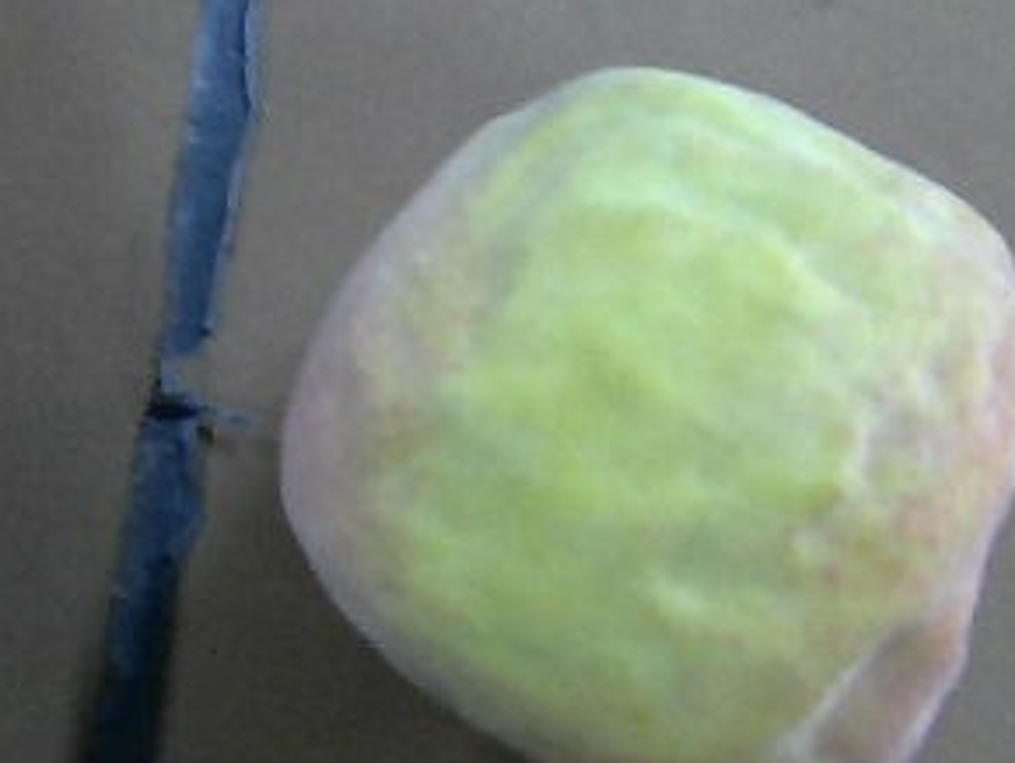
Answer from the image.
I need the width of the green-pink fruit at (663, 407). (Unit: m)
approx. 0.063 m
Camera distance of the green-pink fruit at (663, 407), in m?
approx. 0.138 m
